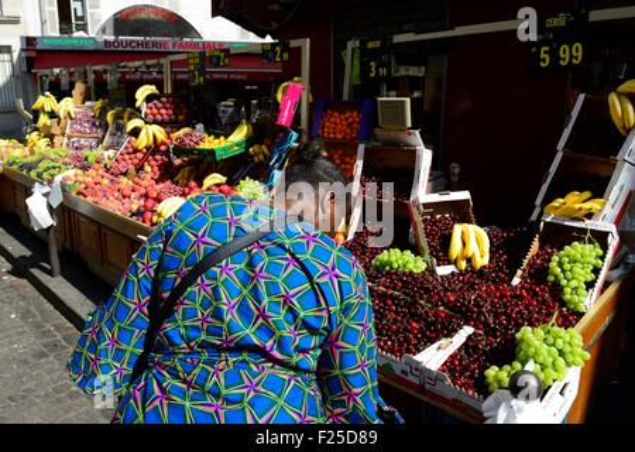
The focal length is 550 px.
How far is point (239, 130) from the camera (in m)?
6.05
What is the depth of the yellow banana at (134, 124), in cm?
713.3
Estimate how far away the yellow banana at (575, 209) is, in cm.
340.6
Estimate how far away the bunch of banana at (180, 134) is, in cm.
674.8
